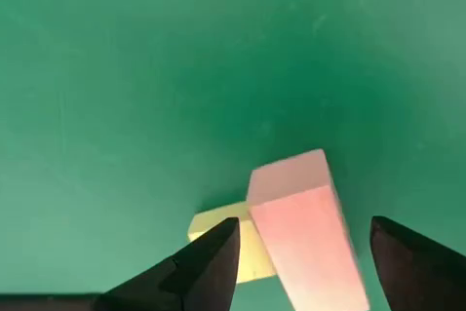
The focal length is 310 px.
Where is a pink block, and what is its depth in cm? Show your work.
Pixel: (303, 235)
Opposite edges: (266, 252), (345, 228)
Apparent span = √((345 - 266)² + (252 - 228)²) = 83 px
Real span ≈ 2.8 cm
Distance = focal length × real span / apparent span = 310 × 2.8 / 83 = 10.5 cm
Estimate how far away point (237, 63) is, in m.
0.11
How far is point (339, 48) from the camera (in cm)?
10.4
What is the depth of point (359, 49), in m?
0.10
